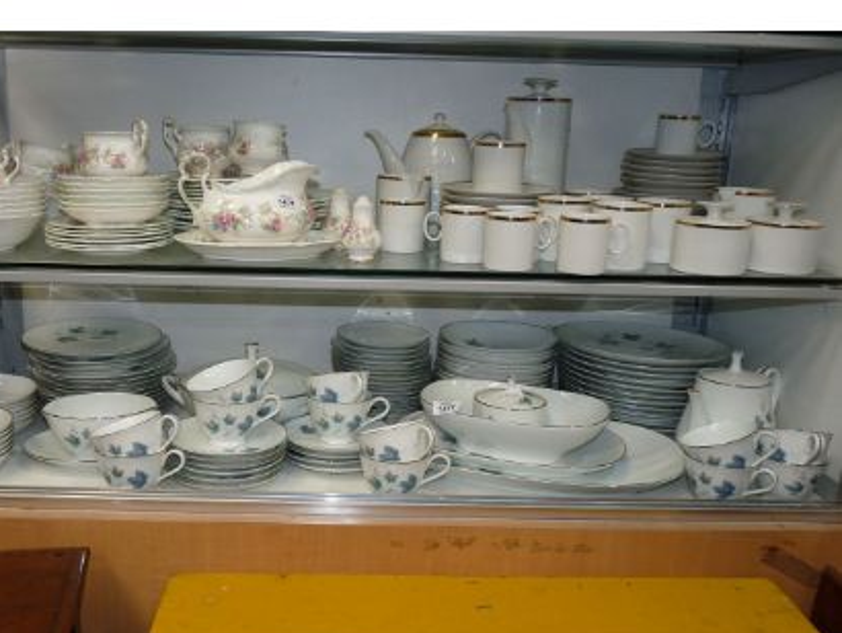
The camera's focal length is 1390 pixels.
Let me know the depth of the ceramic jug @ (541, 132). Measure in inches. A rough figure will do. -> Roughly 80 inches from the viewpoint.
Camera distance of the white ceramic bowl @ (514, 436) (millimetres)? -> Its depth is about 1930 millimetres.
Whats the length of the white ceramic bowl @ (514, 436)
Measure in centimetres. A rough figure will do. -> Roughly 25 centimetres at its longest.
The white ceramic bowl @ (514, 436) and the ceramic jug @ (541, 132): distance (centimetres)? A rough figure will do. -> It's about 45 centimetres.
